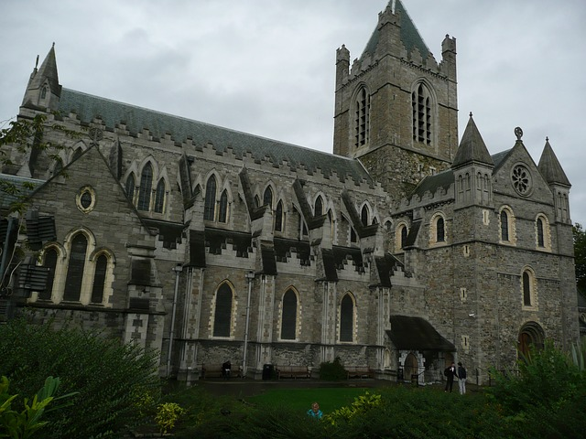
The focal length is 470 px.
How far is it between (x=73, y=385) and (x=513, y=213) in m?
30.1

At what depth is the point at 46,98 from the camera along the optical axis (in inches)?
1038

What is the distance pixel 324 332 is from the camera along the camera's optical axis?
86.8 ft

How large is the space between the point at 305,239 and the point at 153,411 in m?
22.7

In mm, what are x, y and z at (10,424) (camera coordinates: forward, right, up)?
(3682, -2202, -1602)

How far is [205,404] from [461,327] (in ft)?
69.8

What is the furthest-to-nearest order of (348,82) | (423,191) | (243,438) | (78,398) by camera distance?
1. (348,82)
2. (423,191)
3. (243,438)
4. (78,398)

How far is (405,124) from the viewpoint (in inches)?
1543

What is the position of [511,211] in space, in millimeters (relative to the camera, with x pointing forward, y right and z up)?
(30438, 14074, 502)

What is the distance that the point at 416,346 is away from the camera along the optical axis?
2738 cm

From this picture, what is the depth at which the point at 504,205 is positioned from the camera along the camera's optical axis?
30250 millimetres

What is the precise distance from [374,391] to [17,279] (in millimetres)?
10041

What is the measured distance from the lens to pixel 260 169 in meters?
31.8

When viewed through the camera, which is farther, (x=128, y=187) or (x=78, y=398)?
(x=128, y=187)

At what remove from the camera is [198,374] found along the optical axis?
22766mm

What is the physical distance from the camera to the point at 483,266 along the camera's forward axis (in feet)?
93.2

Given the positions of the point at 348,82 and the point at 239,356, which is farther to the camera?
the point at 348,82

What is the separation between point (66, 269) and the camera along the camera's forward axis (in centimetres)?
1430

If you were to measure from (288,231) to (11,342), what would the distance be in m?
25.7

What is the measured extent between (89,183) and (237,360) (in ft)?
44.9

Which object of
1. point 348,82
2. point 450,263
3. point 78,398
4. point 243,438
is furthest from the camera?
point 348,82

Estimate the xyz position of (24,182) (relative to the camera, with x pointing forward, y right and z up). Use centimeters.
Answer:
(1378, -784, 108)

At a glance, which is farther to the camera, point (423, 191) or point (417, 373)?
point (423, 191)
